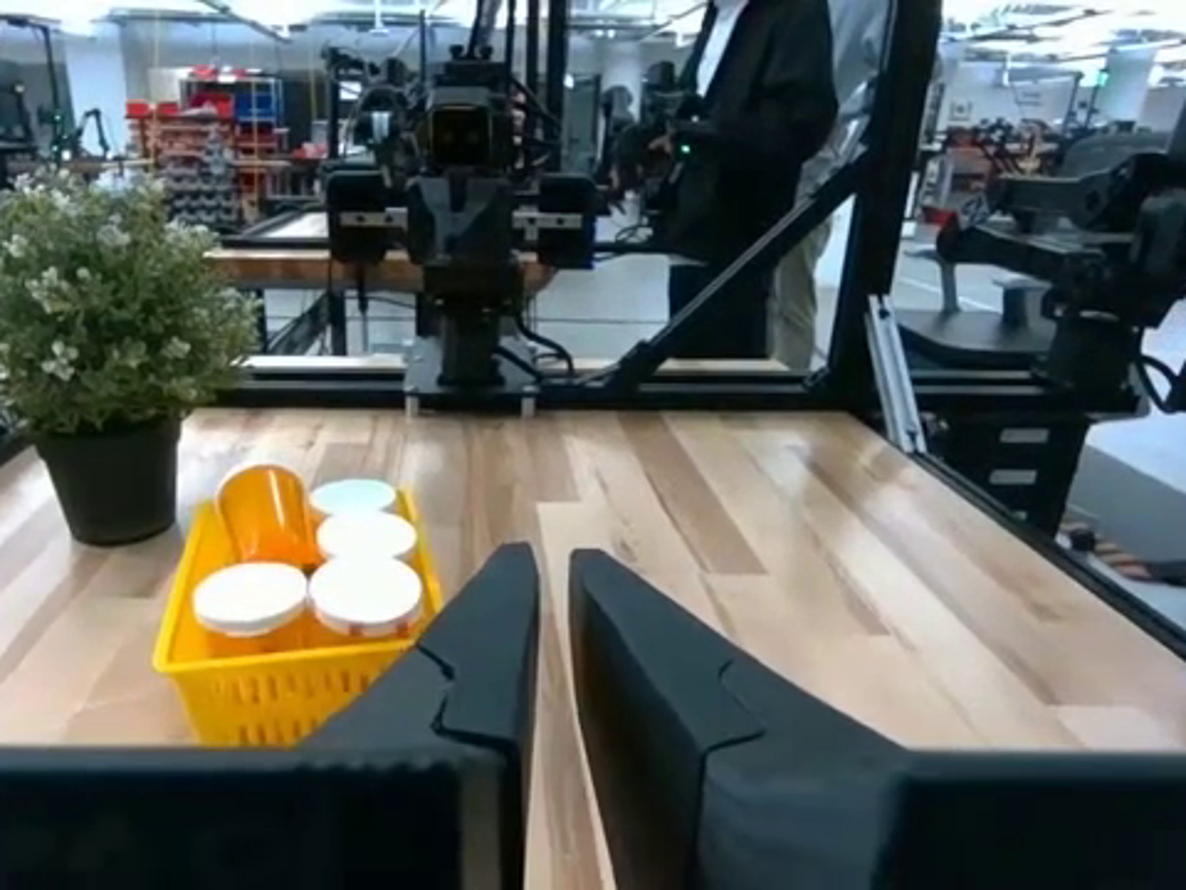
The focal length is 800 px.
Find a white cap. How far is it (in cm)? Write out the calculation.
Pixel: (248, 601)
Endpoints: (193, 600), (305, 600)
Size in the image = 305 − 193 = 112 px
Real size ≈ 4.4 cm
Distance = focal length × real size ÷ size in the image = 800 × 4.4 ÷ 112 = 31.4 cm
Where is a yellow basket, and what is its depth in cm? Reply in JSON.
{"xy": [260, 700], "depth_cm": 31.0}
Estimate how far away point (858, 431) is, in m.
0.713
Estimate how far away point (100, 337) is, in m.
0.420
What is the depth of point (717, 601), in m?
0.447
